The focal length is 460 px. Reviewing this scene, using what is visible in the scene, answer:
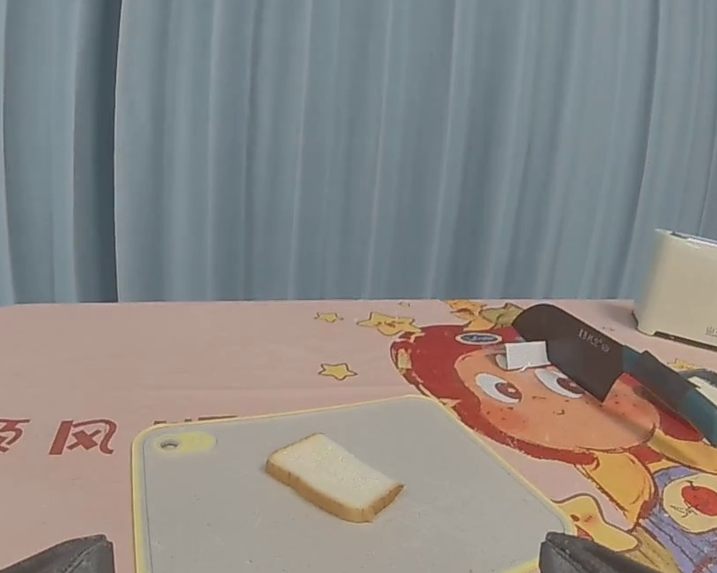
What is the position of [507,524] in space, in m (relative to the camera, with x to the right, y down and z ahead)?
(0.096, 0.148, 0.264)

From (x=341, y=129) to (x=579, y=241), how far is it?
0.884 metres

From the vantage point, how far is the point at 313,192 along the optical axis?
3.735 feet

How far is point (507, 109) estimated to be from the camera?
48.65 inches

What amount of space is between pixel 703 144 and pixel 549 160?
782 millimetres

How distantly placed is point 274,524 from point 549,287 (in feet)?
4.642

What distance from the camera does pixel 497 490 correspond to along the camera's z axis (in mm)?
296

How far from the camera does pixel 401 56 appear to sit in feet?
3.641

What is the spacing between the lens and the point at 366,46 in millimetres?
1077

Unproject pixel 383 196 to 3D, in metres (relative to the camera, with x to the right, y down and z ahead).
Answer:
(0.067, -0.233, 1.194)

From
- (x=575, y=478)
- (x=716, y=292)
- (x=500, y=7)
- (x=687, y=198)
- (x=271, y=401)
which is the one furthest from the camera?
(x=687, y=198)

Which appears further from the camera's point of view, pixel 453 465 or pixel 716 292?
pixel 716 292

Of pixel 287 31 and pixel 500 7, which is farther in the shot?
pixel 500 7

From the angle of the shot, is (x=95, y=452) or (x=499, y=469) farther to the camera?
(x=499, y=469)

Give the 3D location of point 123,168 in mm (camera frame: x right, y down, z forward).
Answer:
(-515, -269, 940)

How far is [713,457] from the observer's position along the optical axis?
0.353 m

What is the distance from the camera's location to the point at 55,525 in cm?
21.4

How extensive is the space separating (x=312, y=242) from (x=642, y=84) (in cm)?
123.6

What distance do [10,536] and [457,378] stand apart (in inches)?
16.22

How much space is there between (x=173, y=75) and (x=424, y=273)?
821mm

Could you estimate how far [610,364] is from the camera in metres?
0.437

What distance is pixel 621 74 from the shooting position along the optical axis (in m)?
1.344

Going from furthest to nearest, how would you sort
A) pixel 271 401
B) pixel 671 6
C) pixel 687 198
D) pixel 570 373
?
pixel 687 198, pixel 671 6, pixel 570 373, pixel 271 401
